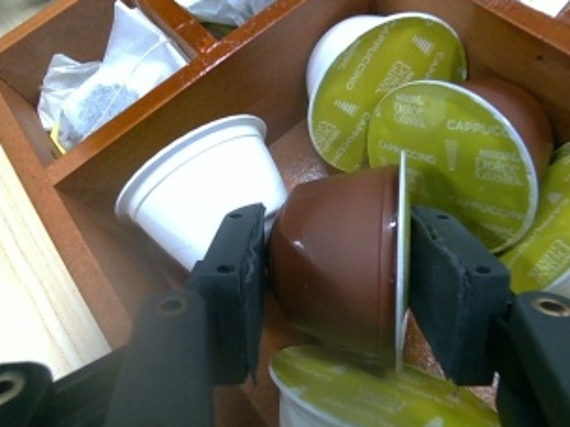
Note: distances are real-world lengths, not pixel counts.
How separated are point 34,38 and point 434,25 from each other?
132 millimetres

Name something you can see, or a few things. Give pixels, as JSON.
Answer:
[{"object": "brown capsule", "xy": [338, 261]}]

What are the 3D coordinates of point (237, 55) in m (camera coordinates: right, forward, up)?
(-0.014, 0.121, 0.047)

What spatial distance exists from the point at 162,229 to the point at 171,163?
0.018 m

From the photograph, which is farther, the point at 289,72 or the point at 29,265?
the point at 29,265

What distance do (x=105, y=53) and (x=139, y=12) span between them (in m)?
0.021

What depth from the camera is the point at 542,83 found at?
106 millimetres

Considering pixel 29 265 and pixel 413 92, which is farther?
pixel 29 265

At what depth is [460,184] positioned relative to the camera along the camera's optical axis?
10.4cm

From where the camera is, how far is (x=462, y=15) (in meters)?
0.114

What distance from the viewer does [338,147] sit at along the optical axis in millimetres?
131

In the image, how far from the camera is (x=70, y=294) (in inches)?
6.12

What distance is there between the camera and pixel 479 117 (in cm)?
9.3

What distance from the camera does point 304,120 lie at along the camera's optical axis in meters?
0.162

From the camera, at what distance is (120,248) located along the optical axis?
12.2 cm

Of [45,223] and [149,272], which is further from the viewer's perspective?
[149,272]

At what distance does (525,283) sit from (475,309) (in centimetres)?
3.1

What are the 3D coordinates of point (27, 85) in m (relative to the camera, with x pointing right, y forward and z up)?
(-0.094, 0.152, 0.047)
